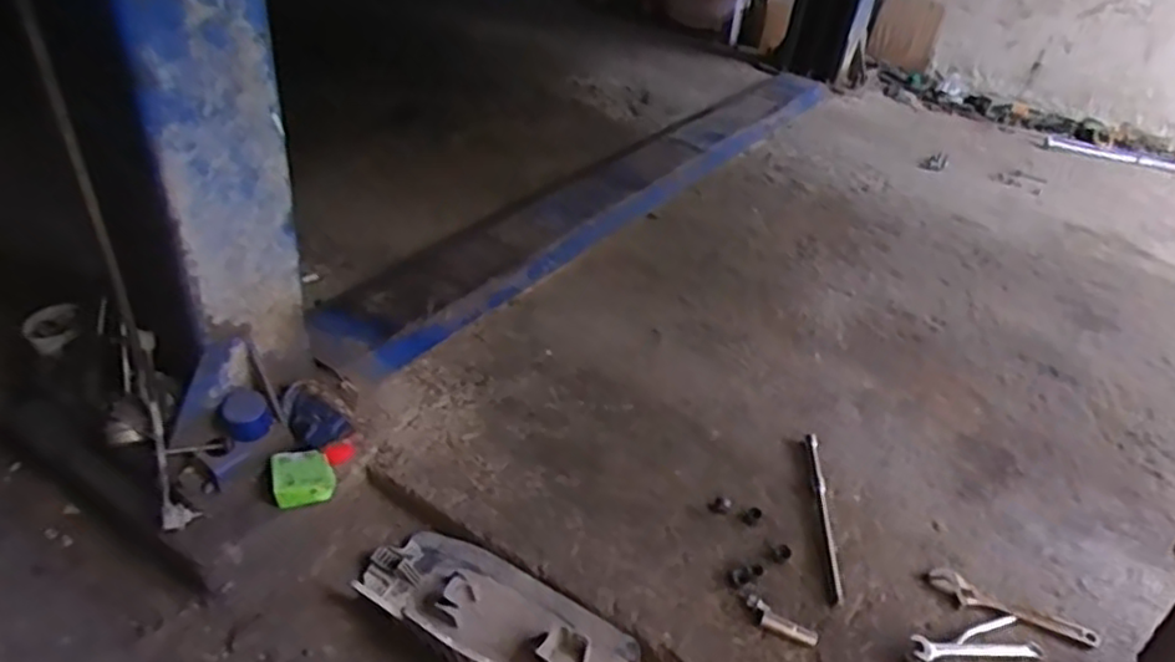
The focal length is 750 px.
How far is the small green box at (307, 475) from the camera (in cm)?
117.2
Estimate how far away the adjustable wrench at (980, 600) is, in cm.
115.6
